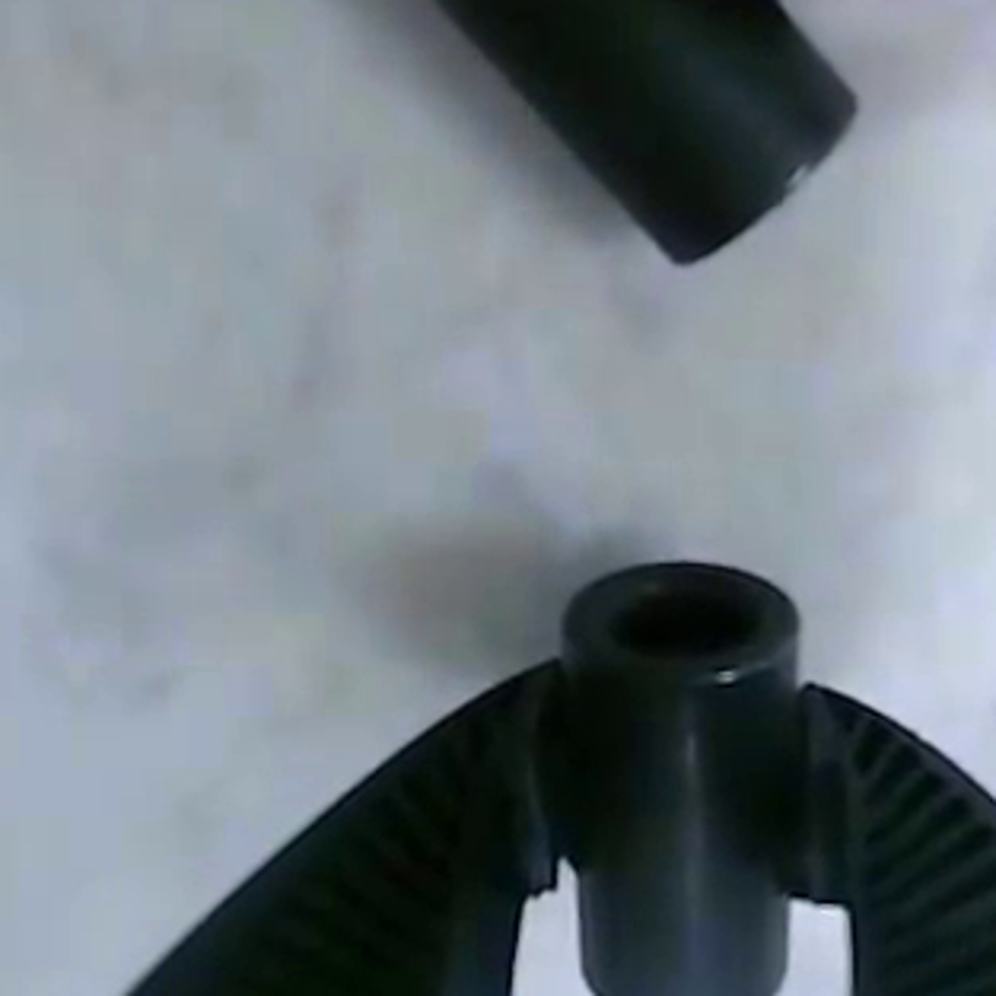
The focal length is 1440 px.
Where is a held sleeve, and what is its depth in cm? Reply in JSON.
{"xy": [682, 800], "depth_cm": 10.7}
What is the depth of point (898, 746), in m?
0.112
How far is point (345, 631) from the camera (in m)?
0.124
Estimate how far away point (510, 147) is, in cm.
11.2
